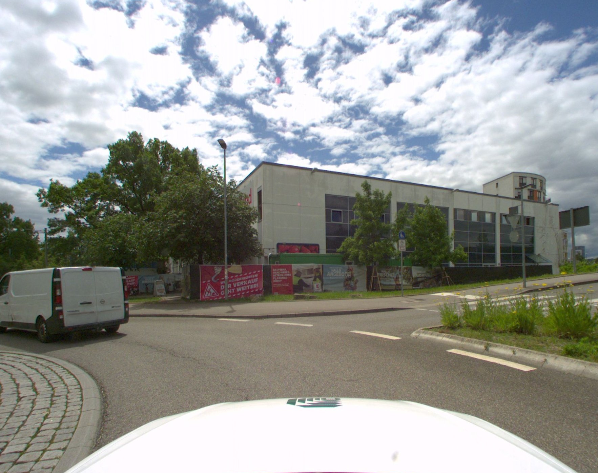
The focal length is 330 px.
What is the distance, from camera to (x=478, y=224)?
122 ft

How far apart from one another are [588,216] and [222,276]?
23.7 m

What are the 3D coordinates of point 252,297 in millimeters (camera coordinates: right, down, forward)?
(-2428, 3169, 16899)

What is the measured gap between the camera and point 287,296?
17.3m

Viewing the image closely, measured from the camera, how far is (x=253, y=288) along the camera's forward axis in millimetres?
18917

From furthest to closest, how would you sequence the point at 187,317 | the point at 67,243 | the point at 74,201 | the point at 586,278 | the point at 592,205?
1. the point at 74,201
2. the point at 67,243
3. the point at 592,205
4. the point at 586,278
5. the point at 187,317

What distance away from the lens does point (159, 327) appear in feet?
34.3

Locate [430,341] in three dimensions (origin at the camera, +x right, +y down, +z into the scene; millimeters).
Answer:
(2767, 2176, 6632)

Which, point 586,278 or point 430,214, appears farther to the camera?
point 430,214

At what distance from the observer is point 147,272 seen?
41.1 metres

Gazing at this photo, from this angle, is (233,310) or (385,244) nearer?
(233,310)

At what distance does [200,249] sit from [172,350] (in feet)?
36.3

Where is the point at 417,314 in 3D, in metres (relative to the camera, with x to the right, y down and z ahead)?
(3.99, 2.59, 10.76)

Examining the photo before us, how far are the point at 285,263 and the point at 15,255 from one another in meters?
80.5

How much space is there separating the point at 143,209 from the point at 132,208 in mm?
998

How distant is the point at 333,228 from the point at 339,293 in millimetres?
11022

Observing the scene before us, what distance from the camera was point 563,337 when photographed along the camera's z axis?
589cm

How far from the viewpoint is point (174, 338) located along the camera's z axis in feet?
27.4

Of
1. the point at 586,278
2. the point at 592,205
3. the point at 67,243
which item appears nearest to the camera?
the point at 586,278

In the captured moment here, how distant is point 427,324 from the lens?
8632 mm

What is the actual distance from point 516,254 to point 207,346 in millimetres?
43512

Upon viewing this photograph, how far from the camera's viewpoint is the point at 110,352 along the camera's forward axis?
274 inches

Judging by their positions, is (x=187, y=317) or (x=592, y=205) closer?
(x=187, y=317)
